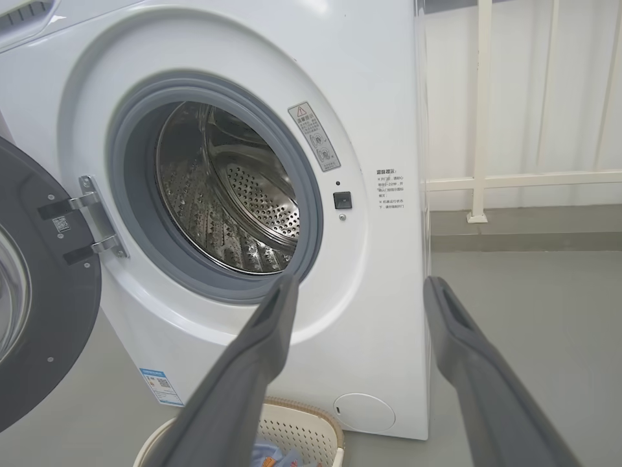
Query: closer one? the white railing at [586, 174] / the white washing machine at [385, 77]
A. the white washing machine
B. the white railing
Result: A
Query: Pixel [73, 43] further away than pixel [102, 210]?
A. Yes
B. No
Result: B
Query: I want to know how far pixel [615, 202] is from the camera.
A. 934mm
B. 631mm
C. 2046mm
D. 1383mm
Result: A
Query: From the camera, how far is the cream basket at [299, 428]?
A. 291mm
B. 496mm
Result: B
Query: Find out if pixel [6, 311] is farther than 1000mm from the camera
A. Yes
B. No
Result: B
